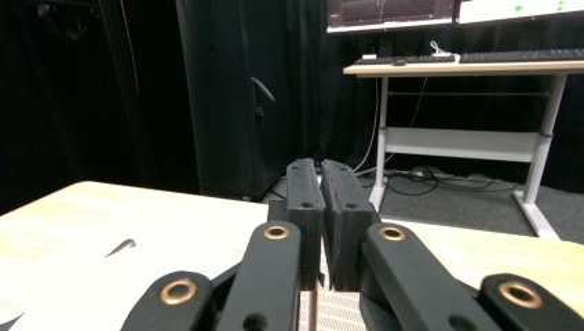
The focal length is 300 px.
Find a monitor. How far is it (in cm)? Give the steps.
Pixel: (353, 15)
Opposite edges: (327, 16), (452, 16)
Span in pixels = 452 - 327 = 125 px
True span ≈ 59.1 cm
Depth = focal length · true span / span in pixels = 300 · 59.1 / 125 = 141.8 cm
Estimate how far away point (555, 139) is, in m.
1.56
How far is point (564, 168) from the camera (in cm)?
159.7
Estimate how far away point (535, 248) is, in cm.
32.0
